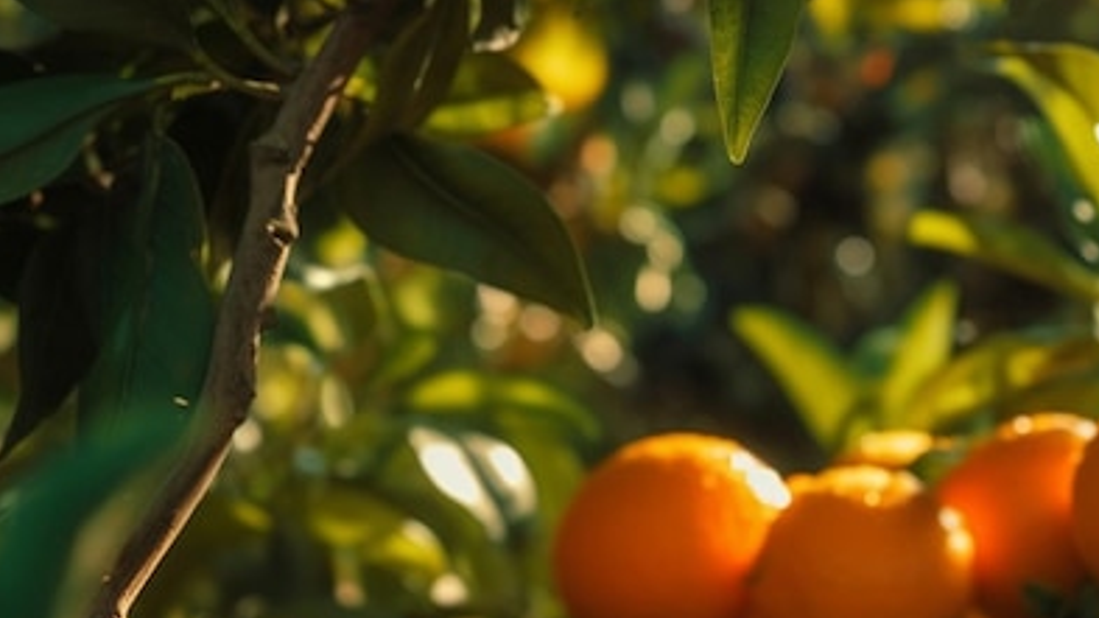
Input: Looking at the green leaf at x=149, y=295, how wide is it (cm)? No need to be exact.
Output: 3 cm.
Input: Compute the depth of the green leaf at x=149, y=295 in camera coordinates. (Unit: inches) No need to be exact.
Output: 30 in.
